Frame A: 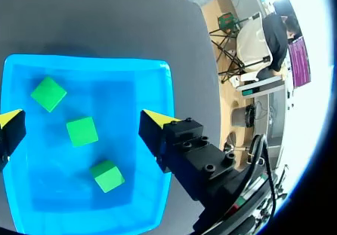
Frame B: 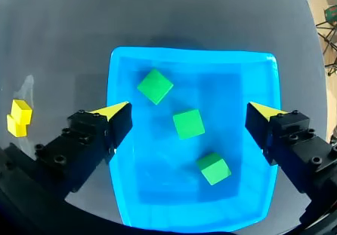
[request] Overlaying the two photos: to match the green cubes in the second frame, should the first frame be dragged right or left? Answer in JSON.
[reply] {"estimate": "right"}
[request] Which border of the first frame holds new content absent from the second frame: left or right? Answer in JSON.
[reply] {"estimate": "right"}
